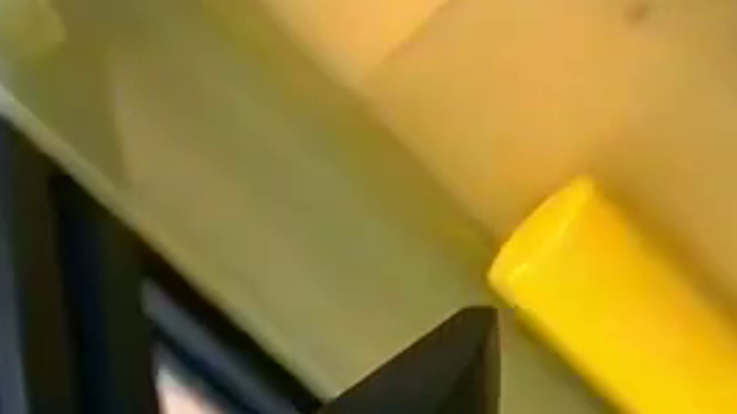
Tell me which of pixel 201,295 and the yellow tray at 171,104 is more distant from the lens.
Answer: pixel 201,295
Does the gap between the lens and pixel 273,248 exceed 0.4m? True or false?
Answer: false
